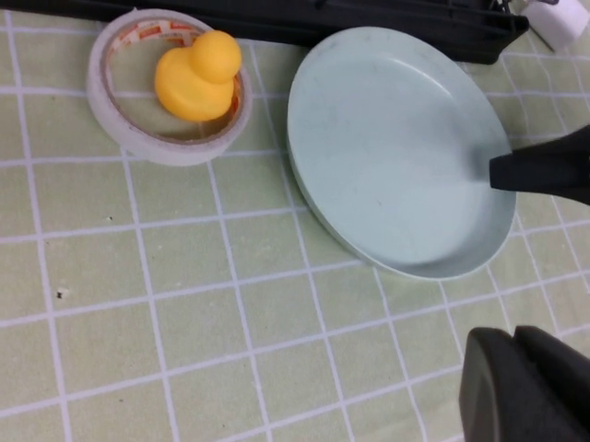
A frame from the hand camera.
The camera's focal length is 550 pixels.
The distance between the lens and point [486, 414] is 9.7 centimeters.
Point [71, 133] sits 31.7 centimeters from the camera.
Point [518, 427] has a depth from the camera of 7.6 centimeters.
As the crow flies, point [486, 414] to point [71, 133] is 28.4 centimeters.
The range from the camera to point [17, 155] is 30.0 centimeters.
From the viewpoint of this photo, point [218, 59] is 32.9 centimeters away.
